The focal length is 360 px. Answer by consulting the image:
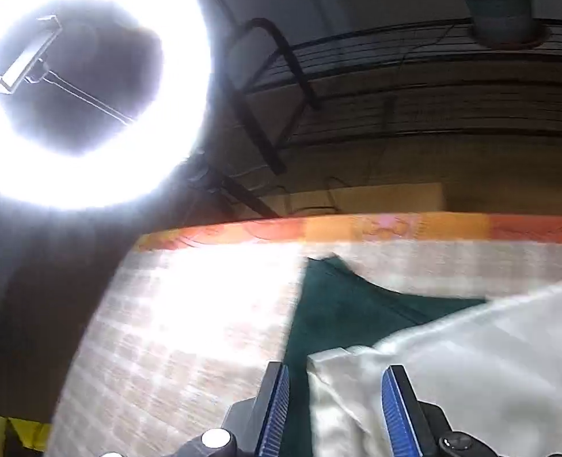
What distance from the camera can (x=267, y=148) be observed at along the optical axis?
2.935ft

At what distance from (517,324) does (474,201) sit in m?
0.524

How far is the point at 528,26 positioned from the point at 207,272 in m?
0.689

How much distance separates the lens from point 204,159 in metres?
0.379

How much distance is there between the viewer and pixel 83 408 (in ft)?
1.089

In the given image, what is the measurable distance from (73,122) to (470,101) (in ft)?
2.875

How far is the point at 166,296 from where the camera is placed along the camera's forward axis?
0.366m

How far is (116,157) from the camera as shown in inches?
11.92

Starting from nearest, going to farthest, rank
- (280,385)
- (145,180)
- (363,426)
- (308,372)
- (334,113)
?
(280,385) < (363,426) < (308,372) < (145,180) < (334,113)

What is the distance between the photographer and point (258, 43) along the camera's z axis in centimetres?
94.7

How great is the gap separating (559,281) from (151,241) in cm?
46.1

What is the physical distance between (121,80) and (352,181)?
0.615m

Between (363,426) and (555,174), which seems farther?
(555,174)

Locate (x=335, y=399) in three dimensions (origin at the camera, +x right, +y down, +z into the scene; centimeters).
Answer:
(3.0, 9.8, 18.5)

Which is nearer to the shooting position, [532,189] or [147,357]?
[147,357]

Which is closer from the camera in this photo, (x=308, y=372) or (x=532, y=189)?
(x=308, y=372)

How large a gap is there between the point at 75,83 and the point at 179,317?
0.239 meters

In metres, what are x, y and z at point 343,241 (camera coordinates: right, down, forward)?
(0.050, 0.010, 0.281)

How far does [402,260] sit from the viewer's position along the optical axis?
23.1 centimetres

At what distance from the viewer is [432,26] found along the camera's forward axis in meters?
0.697

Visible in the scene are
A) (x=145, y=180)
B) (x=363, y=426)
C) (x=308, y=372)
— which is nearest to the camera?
(x=363, y=426)

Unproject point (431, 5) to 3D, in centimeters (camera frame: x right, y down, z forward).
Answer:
(41.4, -69.7, 84.8)

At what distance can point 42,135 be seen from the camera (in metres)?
0.258
